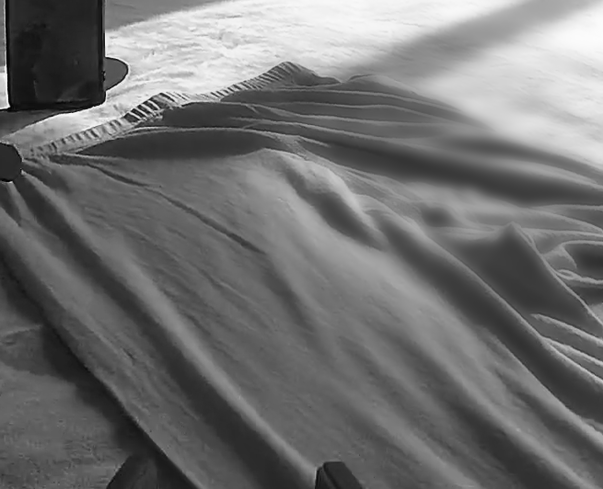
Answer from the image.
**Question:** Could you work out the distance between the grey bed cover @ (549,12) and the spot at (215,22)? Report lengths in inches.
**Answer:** 14.3 inches

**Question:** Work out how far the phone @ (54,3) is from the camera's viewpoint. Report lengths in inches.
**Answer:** 17.5 inches

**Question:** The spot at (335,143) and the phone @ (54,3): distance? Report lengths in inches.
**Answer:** 9.4 inches

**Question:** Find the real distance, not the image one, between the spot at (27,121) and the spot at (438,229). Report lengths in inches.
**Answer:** 11.6 inches

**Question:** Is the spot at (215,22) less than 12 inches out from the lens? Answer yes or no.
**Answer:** no

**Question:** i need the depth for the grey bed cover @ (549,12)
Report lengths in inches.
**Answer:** 27.2 inches

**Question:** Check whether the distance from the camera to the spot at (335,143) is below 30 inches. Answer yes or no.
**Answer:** yes

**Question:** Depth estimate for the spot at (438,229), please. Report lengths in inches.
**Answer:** 11.8 inches

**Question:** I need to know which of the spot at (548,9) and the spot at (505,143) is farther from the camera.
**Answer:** the spot at (548,9)

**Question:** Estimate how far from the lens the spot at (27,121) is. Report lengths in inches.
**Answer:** 17.4 inches

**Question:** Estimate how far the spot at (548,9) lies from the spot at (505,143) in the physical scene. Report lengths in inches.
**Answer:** 17.2 inches

